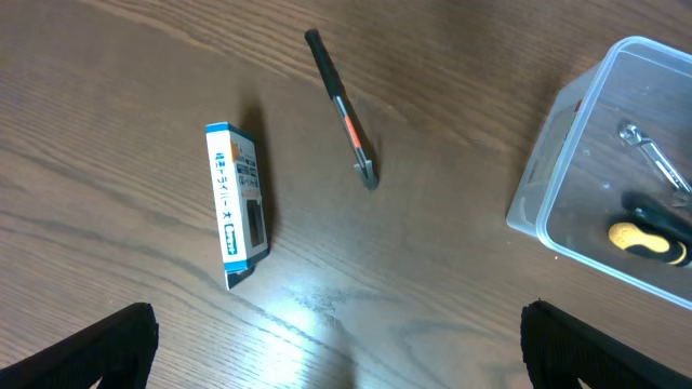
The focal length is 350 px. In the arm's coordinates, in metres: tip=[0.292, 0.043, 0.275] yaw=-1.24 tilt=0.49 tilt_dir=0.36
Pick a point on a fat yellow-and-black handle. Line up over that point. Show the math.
Fat yellow-and-black handle: at (642, 241)
Going straight down, the gripper lands at: (351, 236)
Gap right in the image ≈ 0.288 m
Gap up in the image ≈ -0.001 m
Image right, in the arm's axes = (cos(yaw), sin(yaw)) = (cos(-1.24), sin(-1.24)) = (0.325, -0.946)
Image up, in the arm's axes = (-sin(yaw), cos(yaw)) = (0.946, 0.325)
Move = gap right × image right + gap up × image up = 0.288 × (0.325, -0.946) + (-0.001) × (0.946, 0.325) = (0.093, -0.273) m
Goal = tip + move = (0.292, 0.043) + (0.093, -0.273) = (0.385, -0.230) m
Distance to move = √(0.093² + (-0.273)²) = 0.288 m
Lined up to begin with (within 0.02 m)? 0.288 ≥ 0.02, so no
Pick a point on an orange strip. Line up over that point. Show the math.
Orange strip: at (349, 124)
Going straight down, the gripper lands at: (351, 236)
Gap right in the image ≈ -0.003 m
Gap up in the image ≈ 0.117 m
Image right, in the arm's axes = (cos(yaw), sin(yaw)) = (cos(-1.24), sin(-1.24)) = (0.325, -0.946)
Image up, in the arm's axes = (-sin(yaw), cos(yaw)) = (0.946, 0.325)
Move = gap right × image right + gap up × image up = -0.003 × (0.325, -0.946) + 0.117 × (0.946, 0.325) = (0.110, 0.041) m
Goal = tip + move = (0.292, 0.043) + (0.110, 0.041) = (0.402, 0.084) m
Distance to move = √(0.110² + 0.041²) = 0.117 m
Lined up to begin with (within 0.02 m)? 0.117 ≥ 0.02, so no
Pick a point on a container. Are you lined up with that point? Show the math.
Container: at (587, 168)
Going straight down, the gripper lands at: (351, 236)
Gap right in the image ≈ 0.252 m
Gap up in the image ≈ 0.075 m
Image right, in the arm's axes = (cos(yaw), sin(yaw)) = (cos(-1.24), sin(-1.24)) = (0.325, -0.946)
Image up, in the arm's axes = (-sin(yaw), cos(yaw)) = (0.946, 0.325)
Move = gap right × image right + gap up × image up = 0.252 × (0.325, -0.946) + 0.075 × (0.946, 0.325) = (0.153, -0.214) m
Goal = tip + move = (0.292, 0.043) + (0.153, -0.214) = (0.445, -0.171) m
Distance to move = √(0.153² + (-0.214)²) = 0.263 m
Lined up (within 0.02 m)? 0.263 ≥ 0.02, so no
